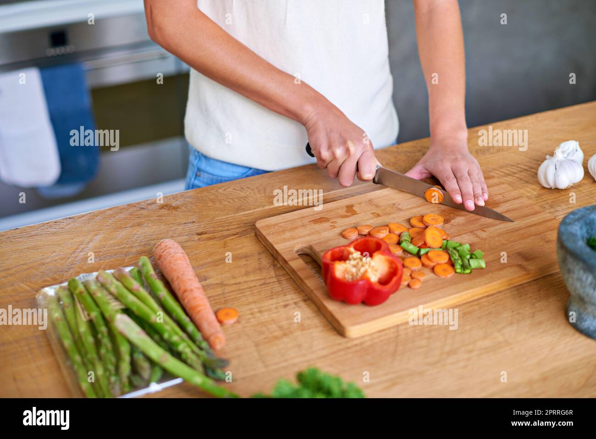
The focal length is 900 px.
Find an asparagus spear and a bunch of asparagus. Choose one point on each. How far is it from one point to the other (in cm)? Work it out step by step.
Asparagus spear: pixel (167, 358), depth ≈ 92.0 cm
Bunch of asparagus: pixel (131, 335), depth ≈ 93.8 cm
Gap across the image ≈ 4.5 cm
Depth gap = 93.8 − 92.0 = 1.8 cm
Distance = √(gap across the image² + depth gap²) = √(4.5² + 1.8²) = 4.8 cm
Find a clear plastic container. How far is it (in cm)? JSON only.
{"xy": [65, 356], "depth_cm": 96.4}
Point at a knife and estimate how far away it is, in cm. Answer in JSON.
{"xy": [421, 190], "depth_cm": 122.0}
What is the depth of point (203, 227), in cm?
120.2
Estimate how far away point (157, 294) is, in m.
1.012
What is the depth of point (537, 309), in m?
1.012
